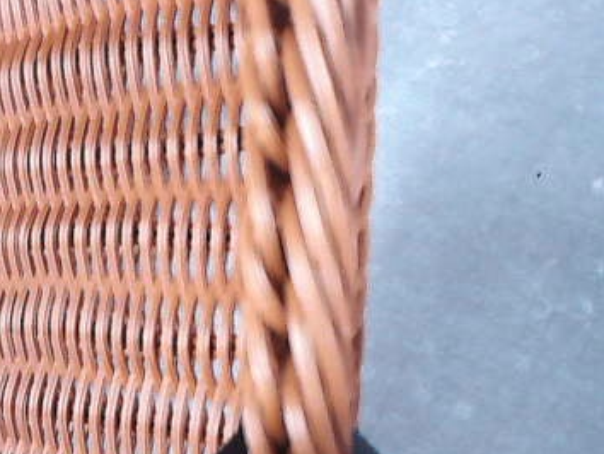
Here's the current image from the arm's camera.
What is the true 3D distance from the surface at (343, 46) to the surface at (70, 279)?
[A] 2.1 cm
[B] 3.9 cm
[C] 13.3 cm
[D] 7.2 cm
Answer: [C]
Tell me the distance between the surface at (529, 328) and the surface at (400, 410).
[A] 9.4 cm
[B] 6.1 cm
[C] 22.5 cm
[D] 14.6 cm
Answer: [A]
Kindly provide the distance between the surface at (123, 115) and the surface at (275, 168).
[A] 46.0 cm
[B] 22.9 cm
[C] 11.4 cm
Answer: [C]
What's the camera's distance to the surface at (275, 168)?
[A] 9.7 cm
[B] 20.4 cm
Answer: [A]
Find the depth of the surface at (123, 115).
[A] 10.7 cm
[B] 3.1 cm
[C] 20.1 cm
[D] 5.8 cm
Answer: [C]
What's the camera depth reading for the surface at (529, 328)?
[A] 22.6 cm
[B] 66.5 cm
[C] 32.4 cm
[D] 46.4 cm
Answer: [D]
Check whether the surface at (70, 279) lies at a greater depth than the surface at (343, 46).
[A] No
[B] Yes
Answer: [B]
